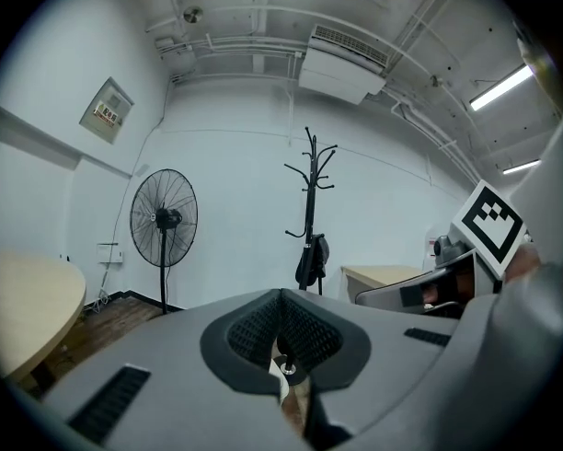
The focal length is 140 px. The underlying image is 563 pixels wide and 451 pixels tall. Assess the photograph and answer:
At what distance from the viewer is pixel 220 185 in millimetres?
1488

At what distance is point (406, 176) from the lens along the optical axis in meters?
1.91

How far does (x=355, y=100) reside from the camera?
61.71 inches

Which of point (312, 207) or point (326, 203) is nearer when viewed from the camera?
point (312, 207)

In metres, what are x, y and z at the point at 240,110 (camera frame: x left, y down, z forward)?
(0.575, -1.590, 1.571)

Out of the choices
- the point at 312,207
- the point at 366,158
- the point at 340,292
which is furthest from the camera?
the point at 366,158

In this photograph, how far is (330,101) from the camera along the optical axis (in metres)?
1.77

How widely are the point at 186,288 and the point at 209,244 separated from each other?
60.6 cm

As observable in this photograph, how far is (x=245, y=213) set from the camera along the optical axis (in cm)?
150.4

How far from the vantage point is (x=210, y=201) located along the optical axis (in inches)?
57.54

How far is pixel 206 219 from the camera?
1.44 metres

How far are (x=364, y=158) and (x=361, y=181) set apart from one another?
41.5 centimetres

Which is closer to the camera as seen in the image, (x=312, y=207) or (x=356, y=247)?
(x=312, y=207)

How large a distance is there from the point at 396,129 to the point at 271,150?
8.700 feet

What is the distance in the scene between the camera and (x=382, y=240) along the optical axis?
67.73 inches

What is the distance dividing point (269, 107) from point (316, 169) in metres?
1.51

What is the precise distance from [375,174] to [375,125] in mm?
1049

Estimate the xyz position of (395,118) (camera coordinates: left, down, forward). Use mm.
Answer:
(-2384, -2226, 1975)

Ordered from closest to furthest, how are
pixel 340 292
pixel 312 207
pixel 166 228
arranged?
pixel 312 207 < pixel 166 228 < pixel 340 292

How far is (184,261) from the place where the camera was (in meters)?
1.38

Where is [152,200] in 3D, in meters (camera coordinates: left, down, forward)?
(1.131, -0.211, 0.961)

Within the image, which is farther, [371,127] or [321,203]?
[371,127]

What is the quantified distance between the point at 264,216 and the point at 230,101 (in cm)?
178.9
